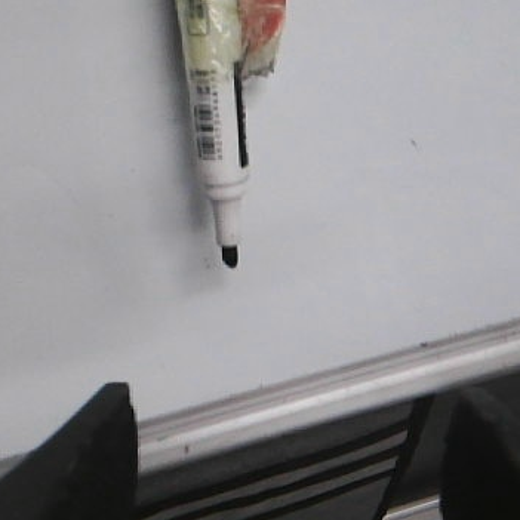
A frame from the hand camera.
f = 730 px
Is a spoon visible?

No

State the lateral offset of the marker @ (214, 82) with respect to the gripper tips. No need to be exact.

Looks like 0.02 meters to the left.

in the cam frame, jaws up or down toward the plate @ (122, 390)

I don't see a plate.

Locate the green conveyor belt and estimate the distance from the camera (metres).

I can't tell, because I don't see any green conveyor belt.

